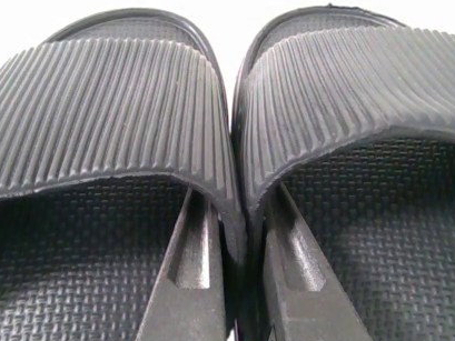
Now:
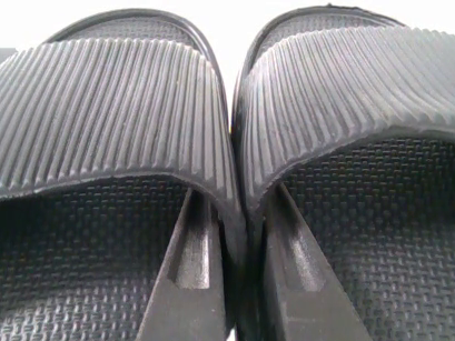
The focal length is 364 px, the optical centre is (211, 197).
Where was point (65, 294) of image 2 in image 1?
moved
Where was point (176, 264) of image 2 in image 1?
on the gripper
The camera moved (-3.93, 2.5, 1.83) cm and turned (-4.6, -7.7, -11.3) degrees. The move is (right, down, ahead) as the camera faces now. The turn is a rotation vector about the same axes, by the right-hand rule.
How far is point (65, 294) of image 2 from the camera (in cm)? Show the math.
Same point in image 1: it moved, so can't triangulate
Depth by eye ~ 10.1 cm
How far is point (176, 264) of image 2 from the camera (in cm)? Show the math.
Same point in image 1: it moves with the camera, so can't triangulate
Depth by eye ~ 7.2 cm
